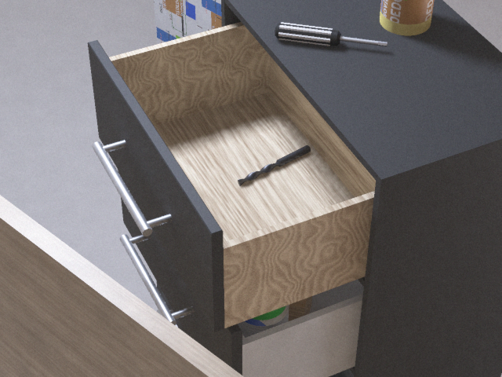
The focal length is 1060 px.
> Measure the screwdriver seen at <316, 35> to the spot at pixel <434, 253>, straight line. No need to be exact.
0.3 metres
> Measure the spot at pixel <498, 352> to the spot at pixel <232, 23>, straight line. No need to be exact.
0.5 metres
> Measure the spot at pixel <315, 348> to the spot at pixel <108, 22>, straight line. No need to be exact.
2.5 metres
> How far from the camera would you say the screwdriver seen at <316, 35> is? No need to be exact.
1.2 metres
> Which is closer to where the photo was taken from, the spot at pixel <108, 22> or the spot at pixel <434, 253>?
the spot at pixel <434, 253>
